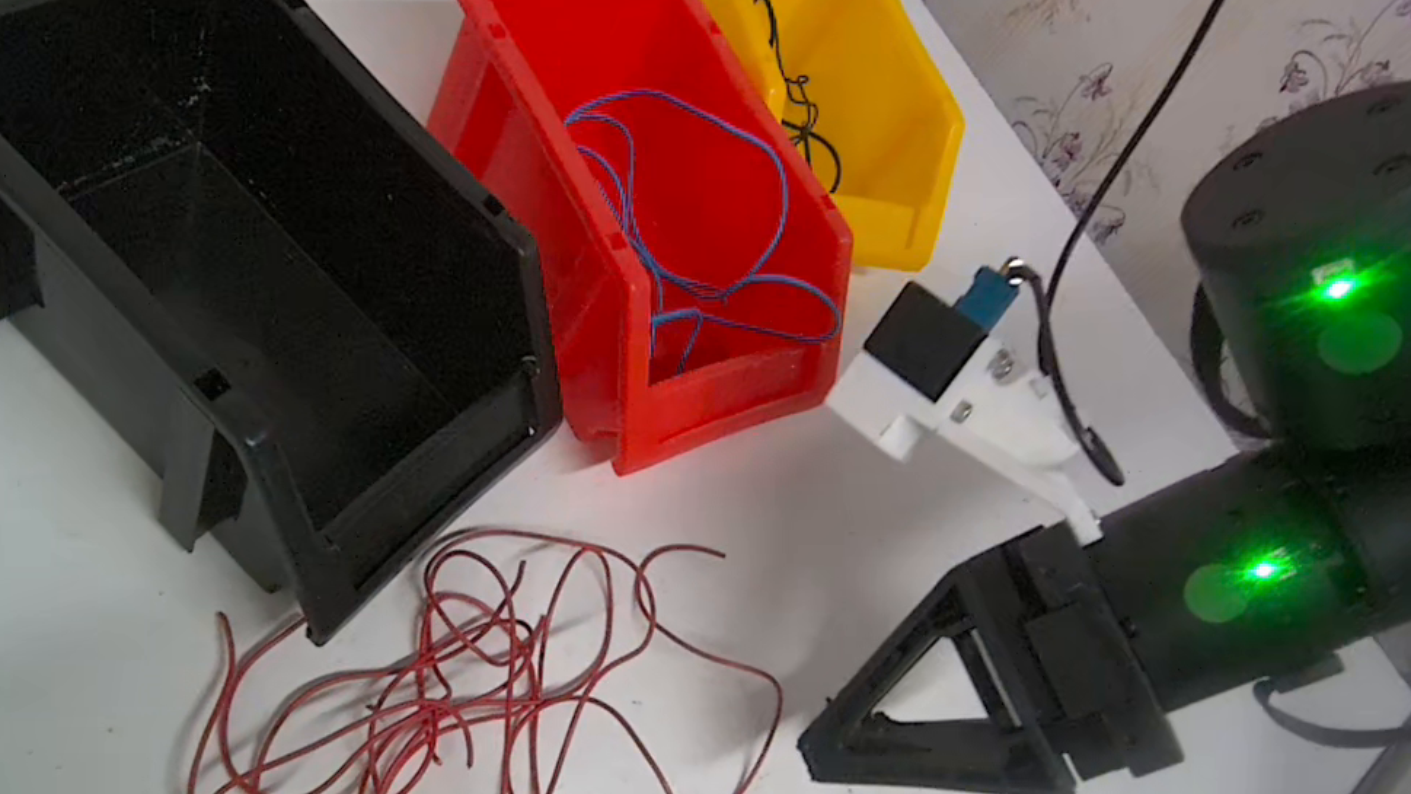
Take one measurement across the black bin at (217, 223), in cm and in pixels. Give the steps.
Real size ≈ 12.7 cm
Edge pixels: (57, 366), (368, 74)
Size in the image = √((368 - 57)² + (366 - 74)²) = 427 px
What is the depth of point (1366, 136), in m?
0.224
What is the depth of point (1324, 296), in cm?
22.0
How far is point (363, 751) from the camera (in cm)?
29.6
